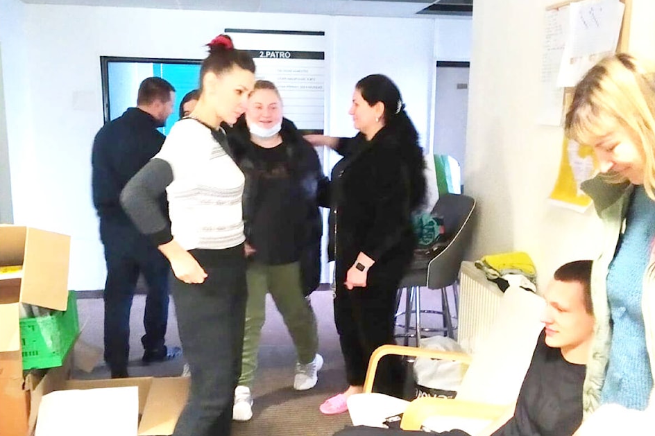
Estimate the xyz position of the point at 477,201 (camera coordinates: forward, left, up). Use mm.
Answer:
(2830, -693, 77)

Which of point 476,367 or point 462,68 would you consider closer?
point 476,367

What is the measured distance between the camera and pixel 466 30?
15.5 ft

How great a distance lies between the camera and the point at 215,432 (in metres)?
2.04

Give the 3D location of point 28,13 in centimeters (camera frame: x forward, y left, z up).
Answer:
(413, 202, 138)

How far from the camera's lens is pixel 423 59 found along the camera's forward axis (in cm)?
468

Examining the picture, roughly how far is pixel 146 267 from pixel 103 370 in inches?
24.6

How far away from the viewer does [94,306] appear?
4191 mm

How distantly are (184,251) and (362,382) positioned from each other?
48.3 inches

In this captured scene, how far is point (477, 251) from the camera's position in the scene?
9.33ft

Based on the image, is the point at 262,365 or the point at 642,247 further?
the point at 262,365

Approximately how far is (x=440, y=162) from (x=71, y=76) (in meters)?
2.60

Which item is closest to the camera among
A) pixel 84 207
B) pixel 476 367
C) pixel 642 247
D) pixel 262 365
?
pixel 642 247

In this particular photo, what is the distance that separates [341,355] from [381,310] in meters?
1.00

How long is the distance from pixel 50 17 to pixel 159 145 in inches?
80.2

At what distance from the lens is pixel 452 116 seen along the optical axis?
4.93m

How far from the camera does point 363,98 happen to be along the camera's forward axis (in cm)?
238

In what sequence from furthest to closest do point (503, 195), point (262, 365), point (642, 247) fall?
point (262, 365) > point (503, 195) > point (642, 247)

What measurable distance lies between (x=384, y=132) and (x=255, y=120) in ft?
1.80

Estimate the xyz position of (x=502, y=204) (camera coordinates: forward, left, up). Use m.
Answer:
(2.59, -0.74, 0.06)

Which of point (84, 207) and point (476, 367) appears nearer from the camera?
point (476, 367)

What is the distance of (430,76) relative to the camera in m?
4.71

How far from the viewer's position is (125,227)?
279 centimetres
